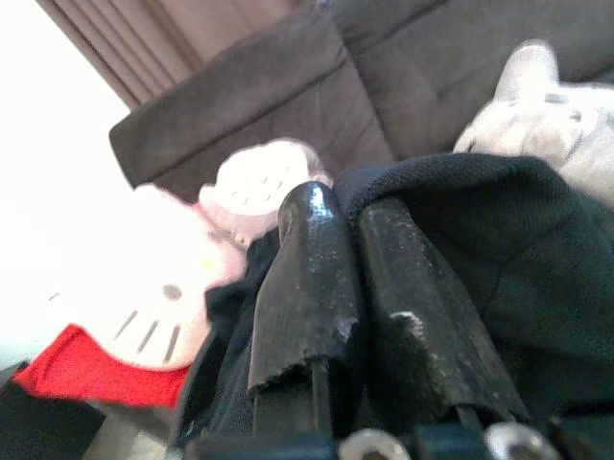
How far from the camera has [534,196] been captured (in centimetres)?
8.4

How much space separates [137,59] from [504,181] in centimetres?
95.2

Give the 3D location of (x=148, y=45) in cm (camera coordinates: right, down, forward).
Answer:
(-34.9, -39.7, 83.7)

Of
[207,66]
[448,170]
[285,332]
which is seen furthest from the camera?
[207,66]

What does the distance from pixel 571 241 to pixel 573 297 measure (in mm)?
13

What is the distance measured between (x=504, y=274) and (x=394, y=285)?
0.167 feet

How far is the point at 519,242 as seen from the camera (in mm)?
89

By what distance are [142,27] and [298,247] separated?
0.936m

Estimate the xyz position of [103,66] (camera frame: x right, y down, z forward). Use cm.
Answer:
(-46.3, -36.4, 86.6)

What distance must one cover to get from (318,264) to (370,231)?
0.50 inches

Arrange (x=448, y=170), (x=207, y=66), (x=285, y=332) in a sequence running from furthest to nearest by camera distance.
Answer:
1. (x=207, y=66)
2. (x=448, y=170)
3. (x=285, y=332)

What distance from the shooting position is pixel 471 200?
85 millimetres

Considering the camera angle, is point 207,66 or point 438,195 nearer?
point 438,195

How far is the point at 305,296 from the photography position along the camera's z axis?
56 millimetres

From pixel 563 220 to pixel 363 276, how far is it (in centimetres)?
5.2

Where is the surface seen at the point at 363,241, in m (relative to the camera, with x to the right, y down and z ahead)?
(0.010, 0.002, 0.068)

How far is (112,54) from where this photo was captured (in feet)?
2.781

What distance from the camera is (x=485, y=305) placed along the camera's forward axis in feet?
0.316

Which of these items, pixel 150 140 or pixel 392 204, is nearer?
pixel 392 204

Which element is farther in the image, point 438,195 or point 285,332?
point 438,195

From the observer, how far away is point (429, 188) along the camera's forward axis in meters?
0.079

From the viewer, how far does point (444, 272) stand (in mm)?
61

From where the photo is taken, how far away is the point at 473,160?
0.263 ft
